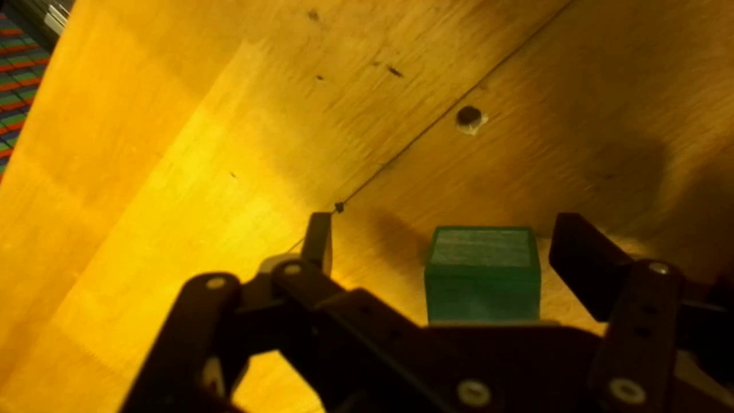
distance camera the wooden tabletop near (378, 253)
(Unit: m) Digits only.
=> 0.210
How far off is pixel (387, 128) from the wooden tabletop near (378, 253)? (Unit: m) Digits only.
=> 0.063
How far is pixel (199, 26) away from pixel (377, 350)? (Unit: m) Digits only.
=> 0.170
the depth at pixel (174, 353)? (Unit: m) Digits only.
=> 0.084
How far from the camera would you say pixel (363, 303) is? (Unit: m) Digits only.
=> 0.093
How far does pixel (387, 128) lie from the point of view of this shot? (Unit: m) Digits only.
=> 0.183
